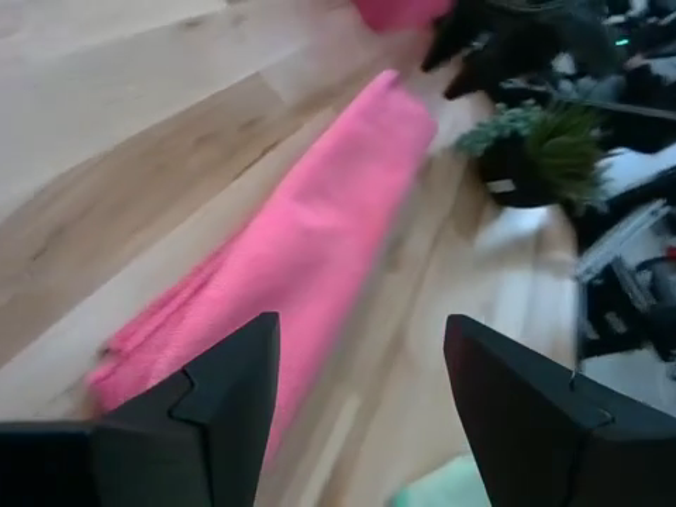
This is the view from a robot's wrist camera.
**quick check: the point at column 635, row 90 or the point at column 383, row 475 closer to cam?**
The point at column 383, row 475, by the look of it.

